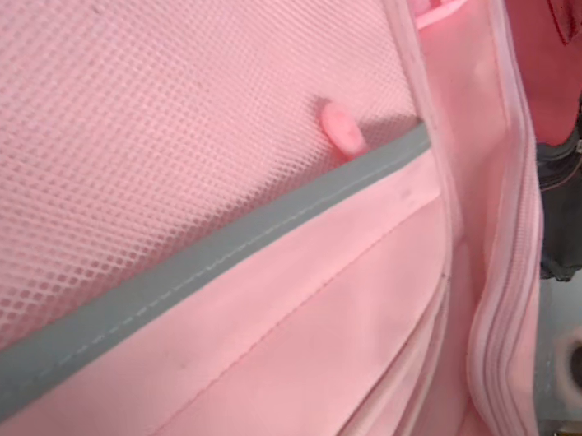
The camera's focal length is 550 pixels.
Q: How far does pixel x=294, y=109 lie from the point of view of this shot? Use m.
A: 0.161 m
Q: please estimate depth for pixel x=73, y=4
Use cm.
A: 11.6 cm
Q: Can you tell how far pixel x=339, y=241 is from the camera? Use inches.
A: 5.6 in
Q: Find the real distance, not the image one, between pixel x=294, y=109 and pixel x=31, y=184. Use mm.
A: 76 mm
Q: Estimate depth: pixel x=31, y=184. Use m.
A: 0.107 m
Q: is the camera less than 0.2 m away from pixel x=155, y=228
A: yep
